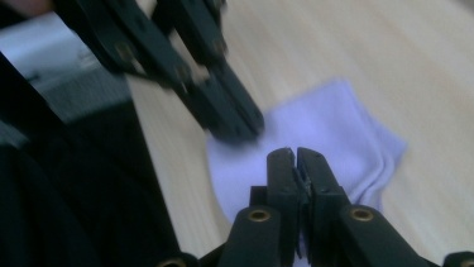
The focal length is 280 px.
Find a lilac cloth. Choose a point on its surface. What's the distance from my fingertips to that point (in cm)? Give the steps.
Where the fingertips would meet: at (289, 167), depth ≈ 11.2 cm
Lilac cloth: at (322, 123), depth ≈ 16.1 cm
Forward = object depth − fingertip depth = 16.1 − 11.2 = 4.9 cm
Right of the fingertips ≈ 2.4 cm
Down from the fingertips ≈ -2.3 cm
Distance = √(forward² + right² + down²) = √(4.9² + 2.4² + (-2.3)²) = 5.9 cm
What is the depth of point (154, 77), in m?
0.117
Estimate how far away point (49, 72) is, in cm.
104.7
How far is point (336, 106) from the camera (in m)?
0.160
